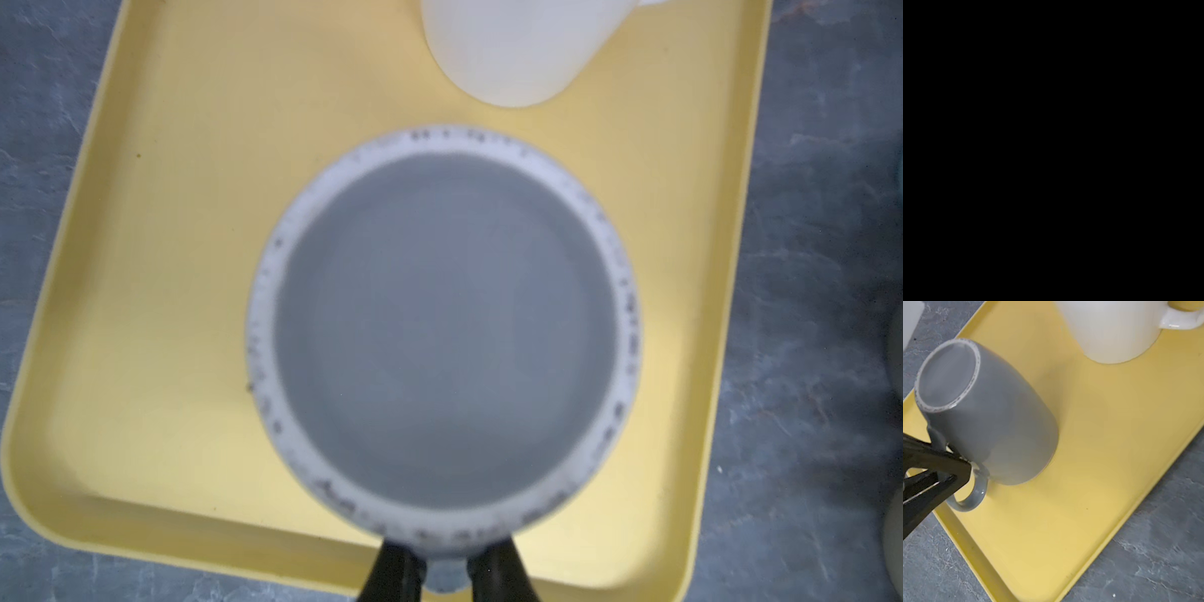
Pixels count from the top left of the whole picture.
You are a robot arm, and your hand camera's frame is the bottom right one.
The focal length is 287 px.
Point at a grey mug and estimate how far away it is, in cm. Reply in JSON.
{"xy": [990, 415], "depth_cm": 18.8}
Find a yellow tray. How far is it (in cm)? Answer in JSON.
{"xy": [1127, 450], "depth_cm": 22.9}
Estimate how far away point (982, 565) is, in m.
0.240
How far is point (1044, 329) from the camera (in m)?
0.303
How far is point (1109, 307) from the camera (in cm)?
19.4
